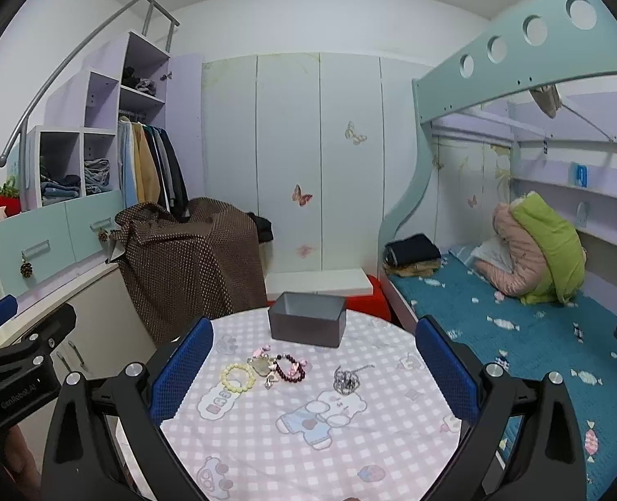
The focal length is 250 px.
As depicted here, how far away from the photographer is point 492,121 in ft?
3.317

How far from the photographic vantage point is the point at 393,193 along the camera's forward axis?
1.540 m

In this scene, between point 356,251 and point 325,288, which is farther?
point 356,251

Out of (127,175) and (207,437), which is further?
(127,175)

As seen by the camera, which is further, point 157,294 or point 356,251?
point 356,251

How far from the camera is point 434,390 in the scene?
325 millimetres

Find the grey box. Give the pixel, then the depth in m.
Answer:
(307, 320), 0.464 m

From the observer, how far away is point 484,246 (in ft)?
4.181

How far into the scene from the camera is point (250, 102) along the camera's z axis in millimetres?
1360

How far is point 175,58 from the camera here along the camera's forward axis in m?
1.139

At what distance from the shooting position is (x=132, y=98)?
0.959 m

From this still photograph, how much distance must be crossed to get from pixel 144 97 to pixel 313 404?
162.0 cm

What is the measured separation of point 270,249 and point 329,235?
15.37 inches

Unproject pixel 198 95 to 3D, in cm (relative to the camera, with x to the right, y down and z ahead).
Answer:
(-70.7, -98.3, 127.8)

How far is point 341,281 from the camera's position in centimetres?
149.0

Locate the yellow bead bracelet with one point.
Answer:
[237, 378]

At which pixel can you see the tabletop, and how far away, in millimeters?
(273, 450), 253 millimeters

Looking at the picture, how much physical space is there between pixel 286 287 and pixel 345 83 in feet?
4.336

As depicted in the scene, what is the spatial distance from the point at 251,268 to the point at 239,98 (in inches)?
42.07

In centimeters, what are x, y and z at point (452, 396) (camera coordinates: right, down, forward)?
(4.9, 5.0, 6.6)
